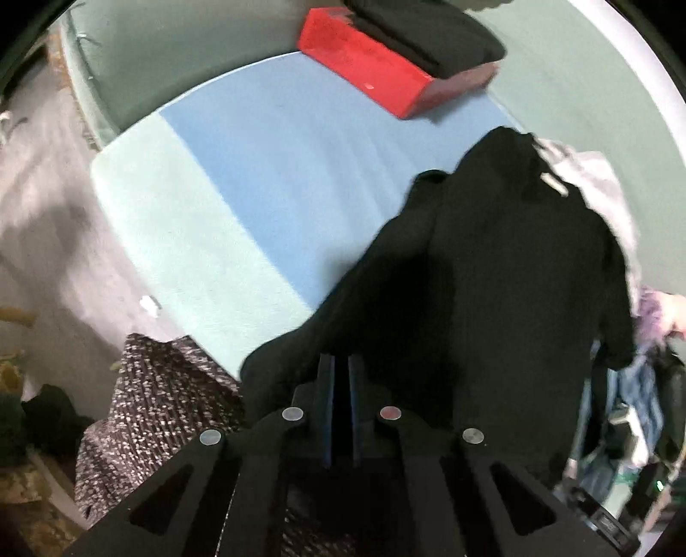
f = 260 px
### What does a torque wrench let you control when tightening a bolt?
How much turning force is applied

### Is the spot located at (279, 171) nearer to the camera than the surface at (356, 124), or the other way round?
spot located at (279, 171)

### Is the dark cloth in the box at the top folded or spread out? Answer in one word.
Folded

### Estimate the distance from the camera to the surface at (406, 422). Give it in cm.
6.8

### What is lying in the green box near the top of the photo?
The box is red; dark cloth is in it.

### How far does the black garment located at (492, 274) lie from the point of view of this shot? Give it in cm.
17.6

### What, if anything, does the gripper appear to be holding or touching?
Its fingers are over the black garment, but it's unclear whether they are touching it.

